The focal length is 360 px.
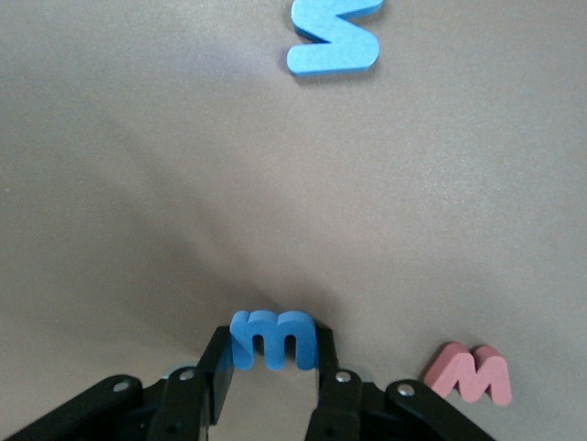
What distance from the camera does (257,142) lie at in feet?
0.45

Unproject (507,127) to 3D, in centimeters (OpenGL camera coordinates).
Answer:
(8.0, 3.7, -13.4)

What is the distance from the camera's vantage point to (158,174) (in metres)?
0.14

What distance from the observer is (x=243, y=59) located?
5.08 inches

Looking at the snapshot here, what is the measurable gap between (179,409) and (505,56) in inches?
6.17

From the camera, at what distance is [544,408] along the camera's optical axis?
0.532ft

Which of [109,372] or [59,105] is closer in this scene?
[59,105]

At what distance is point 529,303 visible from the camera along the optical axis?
0.493ft

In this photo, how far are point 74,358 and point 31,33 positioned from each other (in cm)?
13.3

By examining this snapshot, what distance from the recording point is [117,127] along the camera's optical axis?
13.5 cm

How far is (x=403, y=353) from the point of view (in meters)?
0.16

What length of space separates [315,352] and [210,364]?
4.4 centimetres

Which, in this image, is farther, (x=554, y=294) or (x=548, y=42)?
(x=554, y=294)

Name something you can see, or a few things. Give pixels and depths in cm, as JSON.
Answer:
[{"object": "small blue letter", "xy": [272, 341], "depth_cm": 14.8}]

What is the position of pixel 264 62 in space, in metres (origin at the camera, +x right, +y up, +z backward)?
(-0.012, 0.059, -0.129)

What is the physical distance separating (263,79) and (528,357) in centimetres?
16.3

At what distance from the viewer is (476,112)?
5.21 inches
